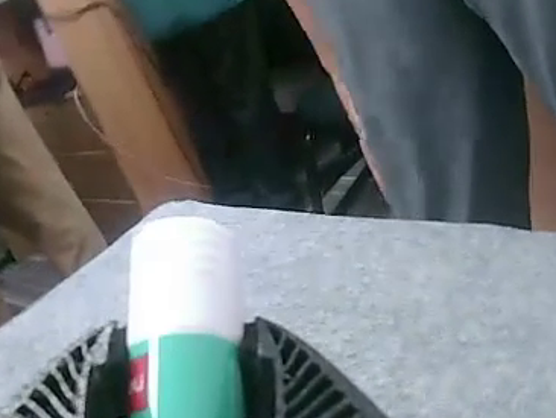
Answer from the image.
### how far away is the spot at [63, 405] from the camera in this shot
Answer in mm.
109

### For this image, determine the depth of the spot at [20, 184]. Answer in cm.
145.4

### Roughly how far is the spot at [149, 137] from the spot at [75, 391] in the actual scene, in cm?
169.4

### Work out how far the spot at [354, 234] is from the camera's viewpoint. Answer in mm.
637

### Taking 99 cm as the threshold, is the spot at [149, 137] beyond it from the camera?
Yes

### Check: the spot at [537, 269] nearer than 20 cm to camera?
No

